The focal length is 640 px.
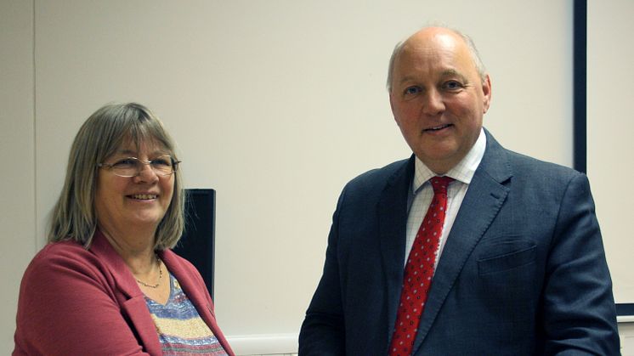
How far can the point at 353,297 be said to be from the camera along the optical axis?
4.72ft

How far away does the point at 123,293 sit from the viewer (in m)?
1.53

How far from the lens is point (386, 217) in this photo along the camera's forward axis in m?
1.47

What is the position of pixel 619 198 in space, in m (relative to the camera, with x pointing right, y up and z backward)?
(1.35, -0.09, -2.87)

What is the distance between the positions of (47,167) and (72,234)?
1005 millimetres

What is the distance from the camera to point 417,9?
2764 millimetres

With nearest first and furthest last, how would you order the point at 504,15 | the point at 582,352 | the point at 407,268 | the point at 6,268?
the point at 582,352 → the point at 407,268 → the point at 6,268 → the point at 504,15

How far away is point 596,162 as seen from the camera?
2.87 m

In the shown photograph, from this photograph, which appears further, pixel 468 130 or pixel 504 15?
pixel 504 15

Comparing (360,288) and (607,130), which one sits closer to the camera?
(360,288)

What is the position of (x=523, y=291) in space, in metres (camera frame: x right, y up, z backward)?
(0.40, -0.22, -1.23)

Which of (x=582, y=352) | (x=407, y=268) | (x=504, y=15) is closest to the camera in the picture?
(x=582, y=352)

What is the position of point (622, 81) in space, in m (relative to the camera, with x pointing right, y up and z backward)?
(1.38, 0.44, -2.89)

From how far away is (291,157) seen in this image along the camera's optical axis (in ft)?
8.68

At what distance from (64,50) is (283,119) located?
89 cm

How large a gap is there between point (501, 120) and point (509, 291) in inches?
68.5

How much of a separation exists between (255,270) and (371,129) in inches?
30.1

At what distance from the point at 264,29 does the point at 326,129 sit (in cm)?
48

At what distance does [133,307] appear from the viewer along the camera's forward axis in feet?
4.93

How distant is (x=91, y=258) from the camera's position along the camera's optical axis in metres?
1.51

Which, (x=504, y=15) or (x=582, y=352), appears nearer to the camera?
(x=582, y=352)

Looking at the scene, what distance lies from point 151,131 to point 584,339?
1.11 metres

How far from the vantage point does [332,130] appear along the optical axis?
2686 mm
